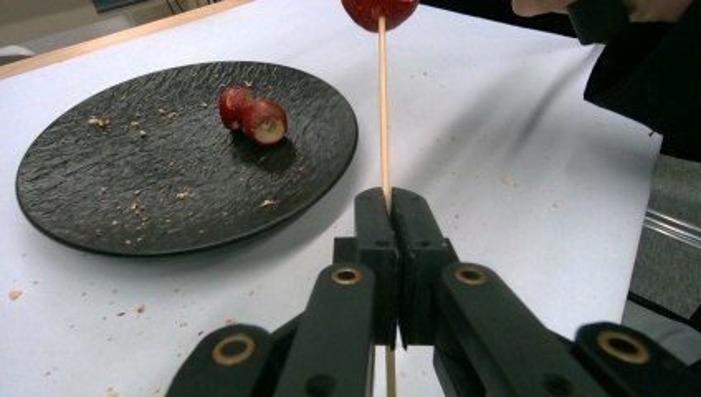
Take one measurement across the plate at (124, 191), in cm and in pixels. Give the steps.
True size: about 19.9 cm
Opposite edges: (18, 192), (356, 124)
Size in the image = sqrt((356 - 18)^2 + (192 - 124)^2) = 345 px
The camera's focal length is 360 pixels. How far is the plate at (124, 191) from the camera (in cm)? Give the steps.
Distance = focal length * true size / size in the image = 360 * 19.9 / 345 = 20.8 cm
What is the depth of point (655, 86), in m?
0.22
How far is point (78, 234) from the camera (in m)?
0.18
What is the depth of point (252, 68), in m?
0.31
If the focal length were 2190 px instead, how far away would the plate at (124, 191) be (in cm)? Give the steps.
Distance = focal length * true size / size in the image = 2190 * 19.9 / 345 = 126.3 cm
